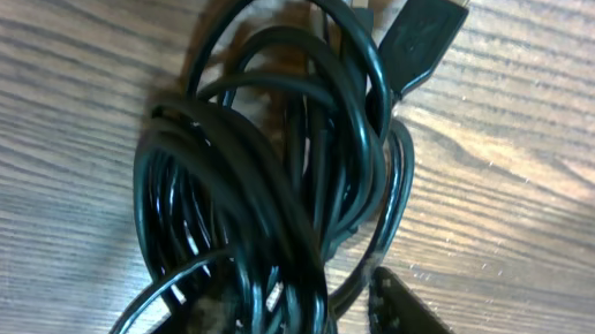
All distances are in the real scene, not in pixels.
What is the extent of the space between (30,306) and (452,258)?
18.9cm

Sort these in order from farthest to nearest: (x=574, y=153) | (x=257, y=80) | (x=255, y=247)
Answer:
(x=574, y=153), (x=257, y=80), (x=255, y=247)

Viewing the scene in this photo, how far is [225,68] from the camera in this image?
127 mm

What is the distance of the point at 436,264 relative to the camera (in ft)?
0.610

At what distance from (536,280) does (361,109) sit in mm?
172

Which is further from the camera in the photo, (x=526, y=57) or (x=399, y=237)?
(x=399, y=237)

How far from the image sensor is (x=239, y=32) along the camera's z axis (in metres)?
0.123

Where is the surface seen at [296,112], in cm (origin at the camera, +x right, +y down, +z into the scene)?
(0.0, -1.7, 11.9)

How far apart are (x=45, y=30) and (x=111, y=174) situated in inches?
2.02

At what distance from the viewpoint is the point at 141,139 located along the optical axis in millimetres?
128

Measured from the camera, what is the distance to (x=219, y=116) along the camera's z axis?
10.9 cm

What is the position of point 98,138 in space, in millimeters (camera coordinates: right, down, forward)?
(-69, -10, 132)

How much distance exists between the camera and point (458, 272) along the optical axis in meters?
0.191

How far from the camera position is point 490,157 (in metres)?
0.162

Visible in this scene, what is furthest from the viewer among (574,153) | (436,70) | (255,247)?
(574,153)

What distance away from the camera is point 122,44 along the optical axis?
0.119 metres

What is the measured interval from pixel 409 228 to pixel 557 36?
100 millimetres

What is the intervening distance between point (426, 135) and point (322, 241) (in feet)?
0.226

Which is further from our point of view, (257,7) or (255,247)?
(257,7)

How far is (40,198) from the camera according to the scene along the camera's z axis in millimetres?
138

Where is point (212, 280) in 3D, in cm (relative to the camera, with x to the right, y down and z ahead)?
(-1.8, 2.4, 8.2)

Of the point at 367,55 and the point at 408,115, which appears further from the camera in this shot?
the point at 408,115

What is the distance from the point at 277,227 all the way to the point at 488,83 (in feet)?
0.352
